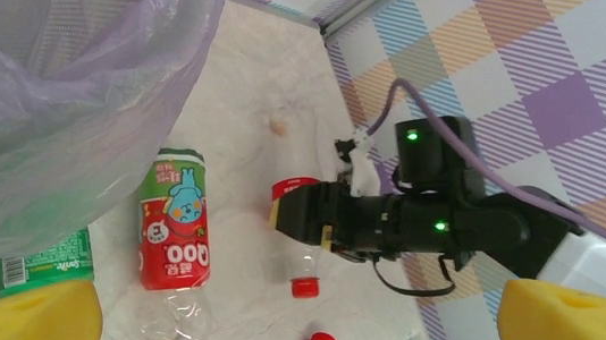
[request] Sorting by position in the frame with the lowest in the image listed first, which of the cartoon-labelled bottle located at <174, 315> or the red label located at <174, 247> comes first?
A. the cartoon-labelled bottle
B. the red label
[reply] A
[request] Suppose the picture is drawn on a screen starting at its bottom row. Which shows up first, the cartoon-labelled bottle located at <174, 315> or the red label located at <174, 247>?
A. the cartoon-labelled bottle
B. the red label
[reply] A
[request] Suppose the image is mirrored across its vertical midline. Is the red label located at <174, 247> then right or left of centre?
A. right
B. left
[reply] A
